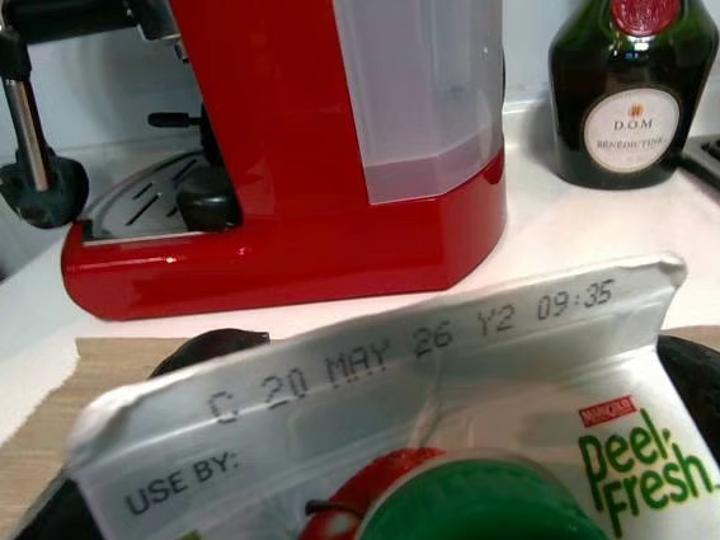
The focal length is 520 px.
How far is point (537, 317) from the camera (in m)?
0.062
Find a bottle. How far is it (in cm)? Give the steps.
Location: (630, 60)
Edges: (553, 94), (700, 94)
Size in pixels = 700 - 553 = 147 px
Real size ≈ 8.7 cm
Distance from the camera = focal length * real size / size in pixels = 520 * 8.7 / 147 = 30.8 cm
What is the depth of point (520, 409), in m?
0.067
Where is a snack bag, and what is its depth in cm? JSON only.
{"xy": [404, 405], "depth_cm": 6.3}
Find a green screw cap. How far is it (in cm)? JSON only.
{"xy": [475, 534], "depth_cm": 5.5}
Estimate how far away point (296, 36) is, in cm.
20.5
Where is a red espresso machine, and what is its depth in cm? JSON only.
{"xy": [346, 178], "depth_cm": 23.8}
